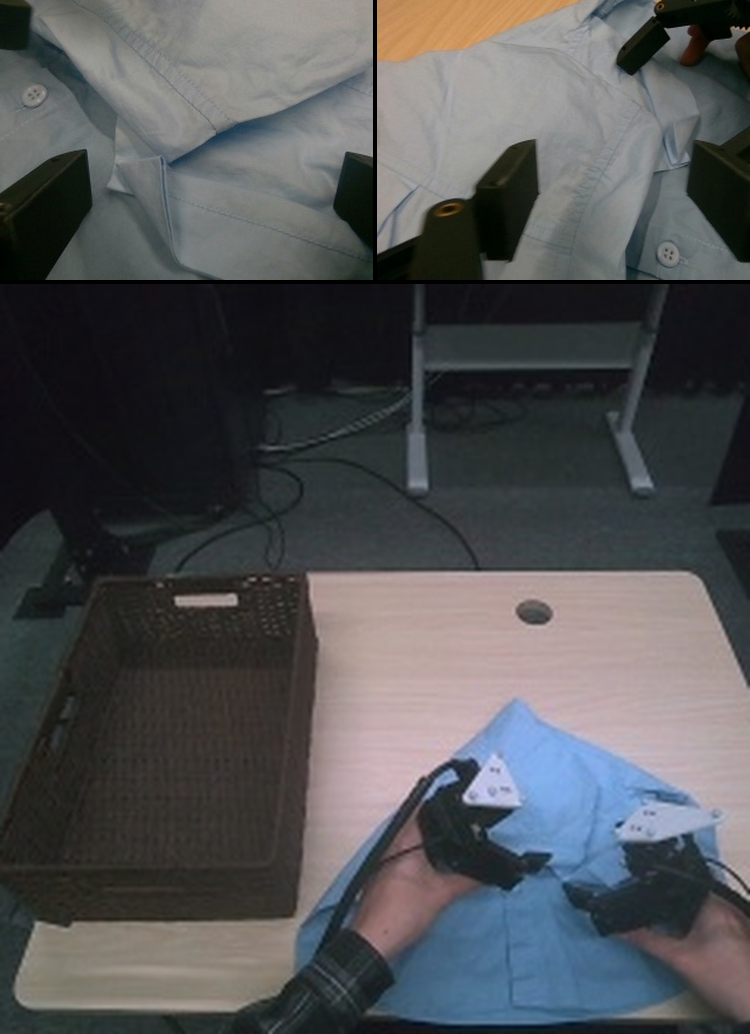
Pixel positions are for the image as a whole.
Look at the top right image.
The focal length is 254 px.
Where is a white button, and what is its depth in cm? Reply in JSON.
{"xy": [667, 254], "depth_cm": 12.9}
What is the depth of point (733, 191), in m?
0.075
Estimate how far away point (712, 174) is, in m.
0.086
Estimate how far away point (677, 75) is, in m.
0.211
